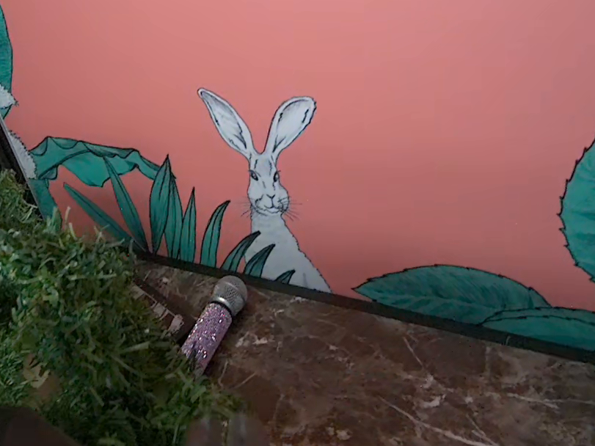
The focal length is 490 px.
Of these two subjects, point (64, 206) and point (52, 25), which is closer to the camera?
point (52, 25)

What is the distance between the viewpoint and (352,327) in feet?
2.30

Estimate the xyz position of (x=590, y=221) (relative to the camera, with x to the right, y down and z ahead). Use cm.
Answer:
(30.5, -0.7, 58.9)

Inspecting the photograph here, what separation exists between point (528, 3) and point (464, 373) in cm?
38.6

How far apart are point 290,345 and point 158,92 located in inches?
14.82

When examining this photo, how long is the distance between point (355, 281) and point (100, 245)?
0.54 meters

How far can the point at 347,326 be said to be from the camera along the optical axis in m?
0.70

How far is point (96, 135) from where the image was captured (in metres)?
0.77

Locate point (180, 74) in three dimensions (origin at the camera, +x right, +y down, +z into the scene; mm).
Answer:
(-165, -193, 652)

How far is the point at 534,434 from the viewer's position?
22.87 inches

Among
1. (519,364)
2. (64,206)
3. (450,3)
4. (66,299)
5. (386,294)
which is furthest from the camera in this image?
(64,206)

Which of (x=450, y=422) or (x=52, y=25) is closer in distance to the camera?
(x=450, y=422)

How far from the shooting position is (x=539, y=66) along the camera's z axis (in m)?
0.51

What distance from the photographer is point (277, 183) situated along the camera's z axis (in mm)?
703

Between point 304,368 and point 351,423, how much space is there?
3.41 inches

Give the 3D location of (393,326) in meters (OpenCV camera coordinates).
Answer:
(0.118, 0.123, 0.696)

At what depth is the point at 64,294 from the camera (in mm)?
230

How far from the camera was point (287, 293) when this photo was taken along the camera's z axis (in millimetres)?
757

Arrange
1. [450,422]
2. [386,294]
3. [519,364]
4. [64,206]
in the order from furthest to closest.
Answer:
1. [64,206]
2. [386,294]
3. [519,364]
4. [450,422]

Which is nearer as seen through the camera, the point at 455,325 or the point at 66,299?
the point at 66,299

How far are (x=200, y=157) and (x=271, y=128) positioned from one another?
5.25 inches

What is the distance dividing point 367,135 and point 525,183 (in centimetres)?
17.5

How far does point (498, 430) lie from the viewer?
1.922 feet
